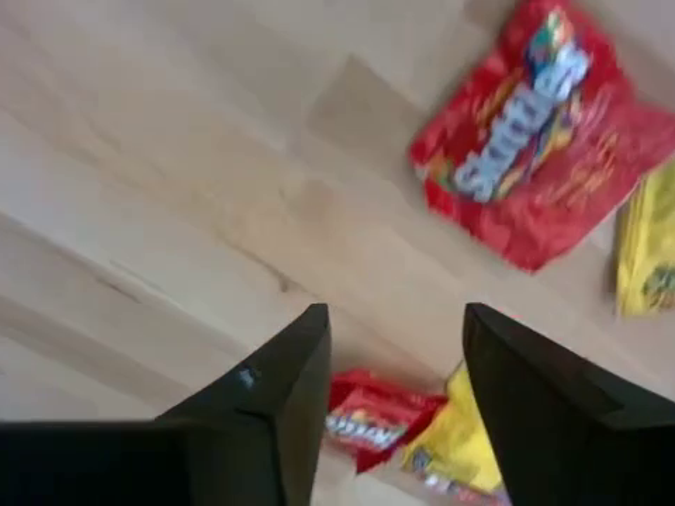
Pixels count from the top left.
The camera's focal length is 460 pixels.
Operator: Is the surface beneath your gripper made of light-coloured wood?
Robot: Yes, the surface looks like pale wood with visible grain.
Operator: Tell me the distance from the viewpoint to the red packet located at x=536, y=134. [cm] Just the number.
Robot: 14.4
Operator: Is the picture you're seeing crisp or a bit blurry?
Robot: The picture is a bit blurry, with the lettering on the packaging looking soft.
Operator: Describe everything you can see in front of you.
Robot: Several small red and yellow candy packets are lying on a pale wooden surface, including a red Skittles packet toward the upper right. Two dark gripper fingers reach in from the bottom, with a red packet and a yellow packet visible between them. Part of another yellow packet shows at the right edge.
